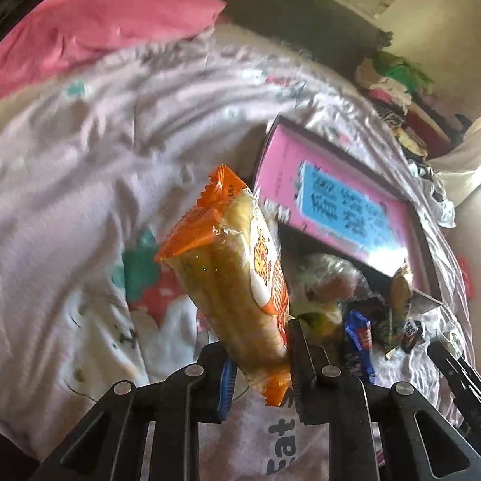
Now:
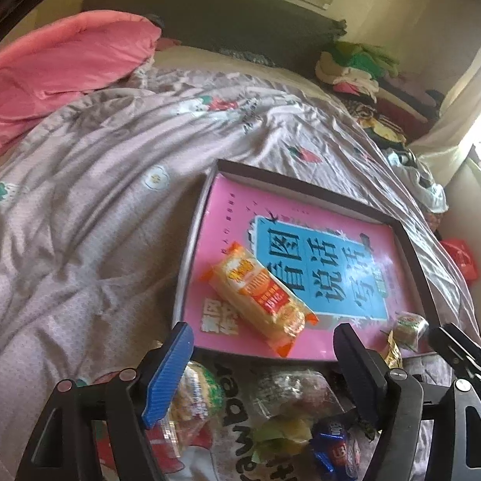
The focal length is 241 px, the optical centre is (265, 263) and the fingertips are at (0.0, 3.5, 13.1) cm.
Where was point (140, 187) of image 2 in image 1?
[219, 114]
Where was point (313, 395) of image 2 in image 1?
[349, 278]
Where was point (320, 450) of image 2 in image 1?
[351, 328]
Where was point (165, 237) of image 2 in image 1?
[237, 152]
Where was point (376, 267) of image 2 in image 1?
[390, 228]
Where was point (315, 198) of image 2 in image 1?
[349, 165]
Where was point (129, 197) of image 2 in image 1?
[210, 118]
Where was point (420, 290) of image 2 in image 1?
[425, 262]
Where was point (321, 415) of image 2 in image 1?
[352, 300]
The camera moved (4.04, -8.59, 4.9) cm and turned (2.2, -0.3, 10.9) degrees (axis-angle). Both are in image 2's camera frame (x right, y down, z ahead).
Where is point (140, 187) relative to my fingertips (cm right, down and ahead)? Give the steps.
Match in image 1: (219, 114)
Lens distortion: too large to triangulate
Estimated depth ~ 22.2 cm
Right of the camera ~ -13.3 cm
Down from the camera ~ -8.1 cm
From the fingertips = (right, down, depth) - fingertips = (-13.3, -8.1, 22.2) - (0.0, 3.5, 13.1) = (-13.3, -11.6, 9.1) cm
Between the fingers? no
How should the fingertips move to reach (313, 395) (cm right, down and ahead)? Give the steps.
Match in image 1: (349, 278)
Lens distortion: too large to triangulate
Estimated depth ~ 14.6 cm
Right of the camera ~ 3.3 cm
Down from the camera ~ 9.2 cm
From the fingertips = (right, down, depth) - fingertips = (3.3, 9.2, 14.6) - (0.0, 3.5, 13.1) = (3.3, 5.7, 1.5) cm
Between the fingers? no
